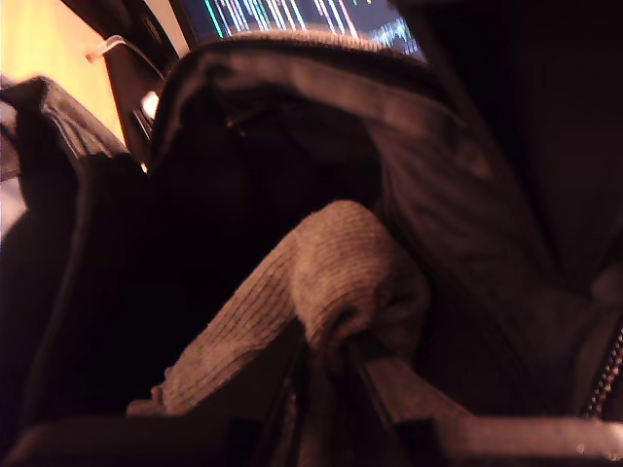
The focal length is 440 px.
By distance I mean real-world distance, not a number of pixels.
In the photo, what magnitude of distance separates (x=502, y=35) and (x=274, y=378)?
8.6 cm

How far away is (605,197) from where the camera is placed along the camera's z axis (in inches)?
3.87

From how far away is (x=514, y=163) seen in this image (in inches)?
3.98

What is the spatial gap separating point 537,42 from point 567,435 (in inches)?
2.93

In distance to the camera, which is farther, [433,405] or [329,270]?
[329,270]

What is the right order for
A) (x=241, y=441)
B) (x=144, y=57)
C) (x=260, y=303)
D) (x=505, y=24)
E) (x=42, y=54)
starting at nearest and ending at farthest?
(x=241, y=441) < (x=505, y=24) < (x=260, y=303) < (x=42, y=54) < (x=144, y=57)

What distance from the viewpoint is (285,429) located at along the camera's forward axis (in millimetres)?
95

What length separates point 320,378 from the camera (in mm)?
114

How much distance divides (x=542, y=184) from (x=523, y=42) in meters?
0.032

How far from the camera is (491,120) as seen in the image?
0.318ft

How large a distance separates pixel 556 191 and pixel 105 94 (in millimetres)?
649

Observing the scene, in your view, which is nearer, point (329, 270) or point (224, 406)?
point (224, 406)

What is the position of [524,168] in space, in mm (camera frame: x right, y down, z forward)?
(48, -16, 103)

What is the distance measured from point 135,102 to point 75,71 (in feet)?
0.392

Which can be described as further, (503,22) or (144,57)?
(144,57)

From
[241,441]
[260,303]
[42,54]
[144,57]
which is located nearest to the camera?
[241,441]

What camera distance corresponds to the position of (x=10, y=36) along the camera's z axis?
474mm

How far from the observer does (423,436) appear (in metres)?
0.061

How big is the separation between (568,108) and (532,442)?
0.227 ft

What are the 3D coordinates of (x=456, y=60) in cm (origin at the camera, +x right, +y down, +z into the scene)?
(2.9, -3.6, 9.2)

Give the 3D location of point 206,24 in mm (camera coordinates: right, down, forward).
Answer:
(-155, -295, 617)

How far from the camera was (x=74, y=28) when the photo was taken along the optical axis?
0.608m

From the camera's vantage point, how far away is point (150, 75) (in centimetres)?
77.6
